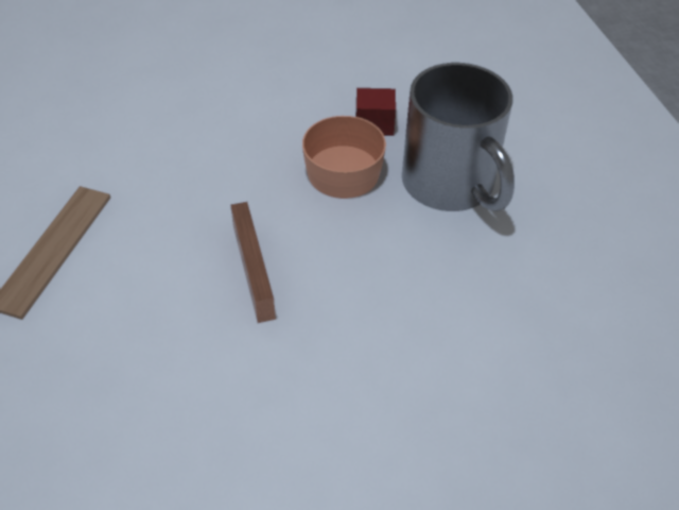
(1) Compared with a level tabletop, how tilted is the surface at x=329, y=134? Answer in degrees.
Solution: 83
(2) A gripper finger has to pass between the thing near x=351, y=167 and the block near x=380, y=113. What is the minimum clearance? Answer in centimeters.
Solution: 1.4
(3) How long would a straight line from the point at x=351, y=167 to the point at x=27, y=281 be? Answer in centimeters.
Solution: 25.7
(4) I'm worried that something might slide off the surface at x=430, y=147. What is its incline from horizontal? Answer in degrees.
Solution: 90
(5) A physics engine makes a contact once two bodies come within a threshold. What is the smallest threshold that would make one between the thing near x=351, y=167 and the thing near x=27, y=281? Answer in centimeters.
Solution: 15.1
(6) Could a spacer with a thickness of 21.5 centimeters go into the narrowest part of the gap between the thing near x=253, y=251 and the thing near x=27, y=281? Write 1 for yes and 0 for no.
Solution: 0
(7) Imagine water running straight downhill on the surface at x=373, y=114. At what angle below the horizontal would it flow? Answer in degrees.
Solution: 88
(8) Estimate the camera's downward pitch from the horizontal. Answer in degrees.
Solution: 50
